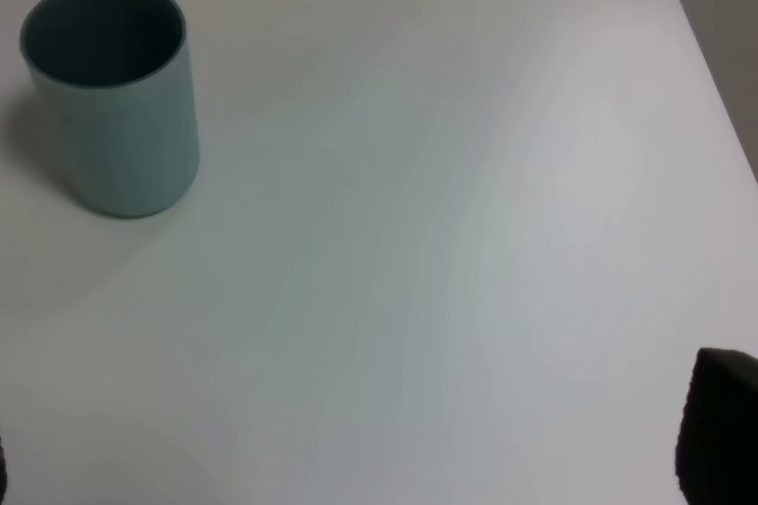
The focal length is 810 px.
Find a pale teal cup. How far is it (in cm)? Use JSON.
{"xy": [104, 39], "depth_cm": 38.6}
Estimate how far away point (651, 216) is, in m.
0.418
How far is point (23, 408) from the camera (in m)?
0.342
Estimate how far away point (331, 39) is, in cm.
49.5
